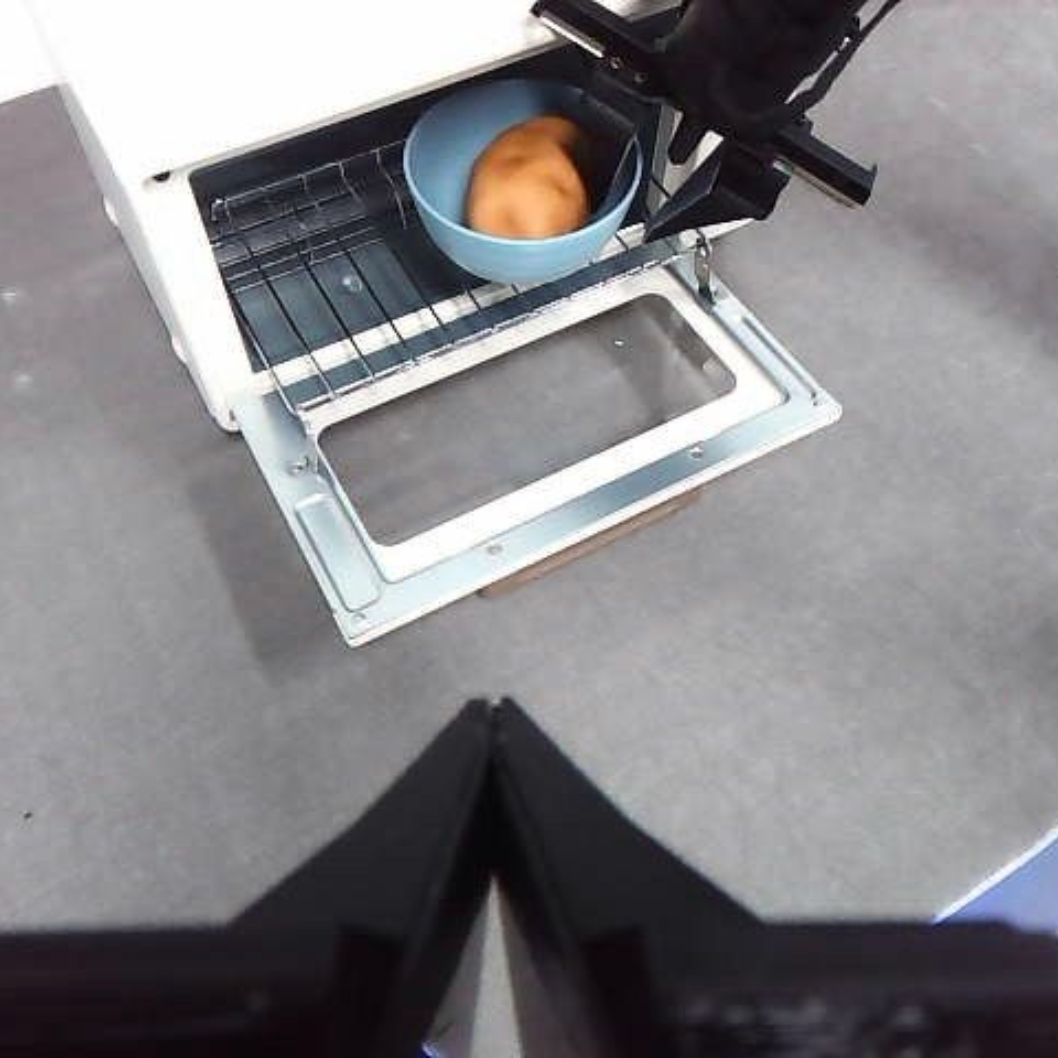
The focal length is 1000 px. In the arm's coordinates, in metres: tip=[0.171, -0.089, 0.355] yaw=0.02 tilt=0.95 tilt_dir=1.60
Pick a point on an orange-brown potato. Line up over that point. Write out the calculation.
Orange-brown potato: at (530, 179)
Spot straight below the gripper: below the picture
Offset right in the picture ~ 0.016 m
Offset up in the picture ~ 0.385 m
Picture right, in the arm's axes = (cos(yaw), sin(yaw)) = (cos(0.02), sin(0.02)) = (1.000, 0.020)
Picture up, in the arm's axes = (-sin(yaw), cos(yaw)) = (-0.020, 1.000)
Move = offset right * picture right + offset up * picture up = 0.016 * (1.000, 0.020) + 0.385 * (-0.020, 1.000) = (0.008, 0.385) m
New position = tip + move = (0.171, -0.089) + (0.008, 0.385) = (0.179, 0.296) m
Length of the move = sqrt(0.008**2 + 0.385**2) = 0.385 m
Already lined up (within 0.02 m)? 0.385 >= 0.02, so no
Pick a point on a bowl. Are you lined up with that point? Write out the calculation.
Bowl: at (497, 247)
Spot straight below the gripper: below the picture
Offset right in the picture ~ -0.001 m
Offset up in the picture ~ 0.349 m
Picture right, in the arm's axes = (cos(yaw), sin(yaw)) = (cos(0.02), sin(0.02)) = (1.000, 0.020)
Picture up, in the arm's axes = (-sin(yaw), cos(yaw)) = (-0.020, 1.000)
Move = offset right * picture right + offset up * picture up = -0.001 * (1.000, 0.020) + 0.349 * (-0.020, 1.000) = (-0.008, 0.349) m
New position = tip + move = (0.171, -0.089) + (-0.008, 0.349) = (0.163, 0.260) m
Length of the move = sqrt((-0.008)**2 + 0.349**2) = 0.349 m
Lined up (within 0.02 m)? 0.349 >= 0.02, so no
